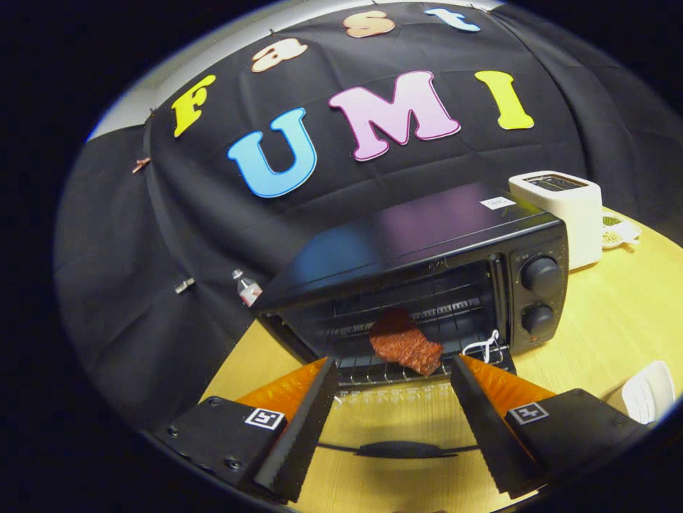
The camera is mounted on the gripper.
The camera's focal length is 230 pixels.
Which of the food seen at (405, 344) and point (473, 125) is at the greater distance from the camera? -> point (473, 125)
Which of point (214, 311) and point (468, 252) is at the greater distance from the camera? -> point (214, 311)
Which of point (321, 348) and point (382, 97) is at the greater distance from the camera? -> point (382, 97)
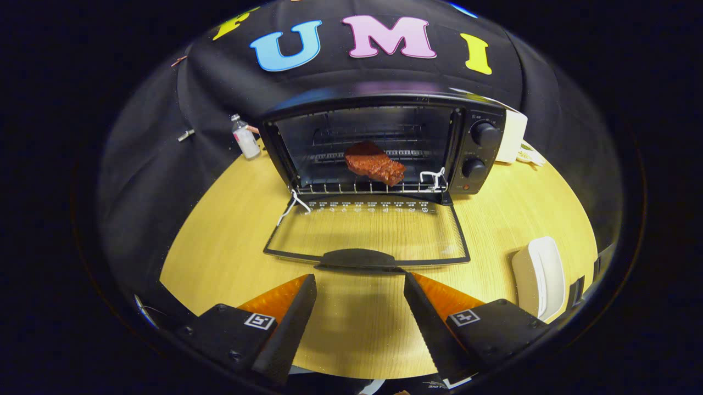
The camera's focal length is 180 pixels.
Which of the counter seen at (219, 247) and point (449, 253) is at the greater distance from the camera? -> counter seen at (219, 247)
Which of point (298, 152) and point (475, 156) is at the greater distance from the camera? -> point (298, 152)
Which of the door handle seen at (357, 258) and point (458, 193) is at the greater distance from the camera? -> point (458, 193)
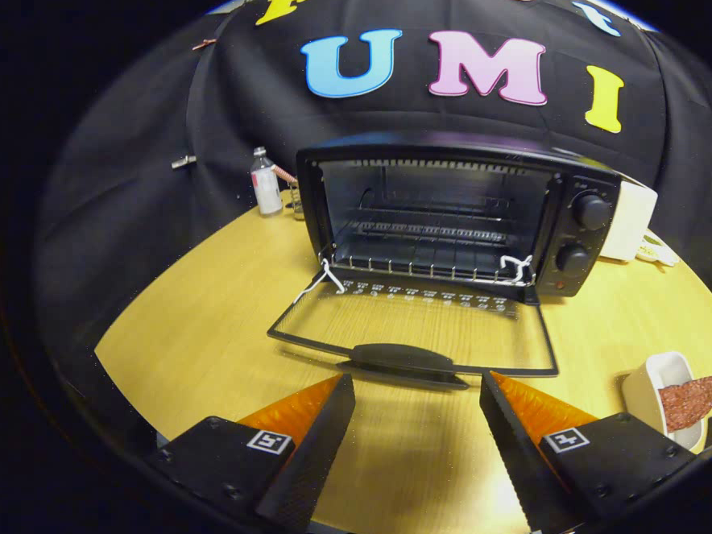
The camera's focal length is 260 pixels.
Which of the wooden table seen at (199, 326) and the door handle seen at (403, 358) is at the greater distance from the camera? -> wooden table
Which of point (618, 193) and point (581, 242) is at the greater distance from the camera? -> point (581, 242)
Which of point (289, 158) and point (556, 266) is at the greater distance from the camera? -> point (289, 158)
